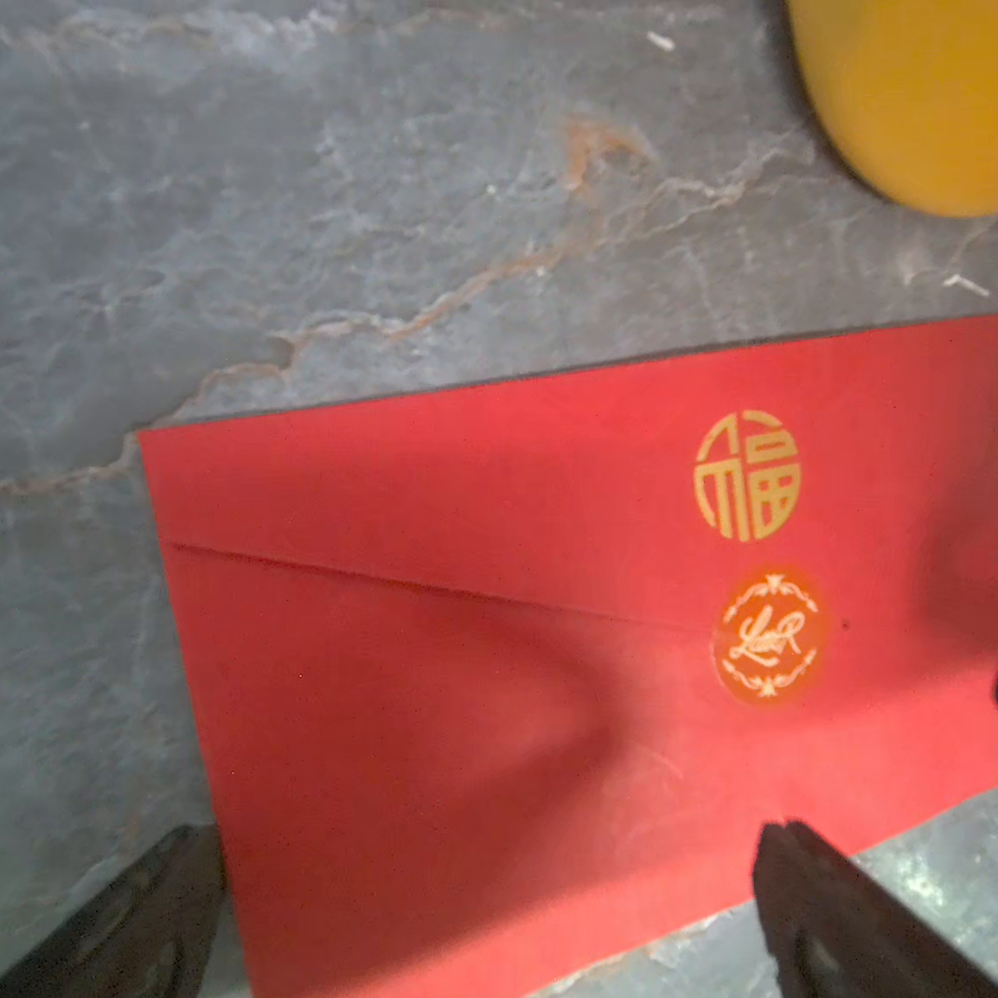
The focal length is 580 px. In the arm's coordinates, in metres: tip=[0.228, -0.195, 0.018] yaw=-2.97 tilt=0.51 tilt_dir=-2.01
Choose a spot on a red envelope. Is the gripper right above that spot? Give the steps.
Red envelope: at (585, 620)
Where the gripper would land: (464, 809)
Error right in the picture ≈ 0.024 m
Error up in the picture ≈ 0.031 m
Picture right, in the arm's axes = (cos(yaw), sin(yaw)) = (cos(-2.97), sin(-2.97)) = (-0.985, -0.171)
Picture up, in the arm's axes = (-sin(yaw), cos(yaw)) = (0.171, -0.985)
Move = error right × picture right + error up × picture up = 0.024 × (-0.985, -0.171) + 0.031 × (0.171, -0.985) = (-0.018, -0.035) m
New position = tip + move = (0.228, -0.195) + (-0.018, -0.035) = (0.210, -0.230) m
Length of the move = √((-0.018)² + (-0.035)²) = 0.039 m
Lined up (within 0.02 m)? 0.039 ≥ 0.02, so no
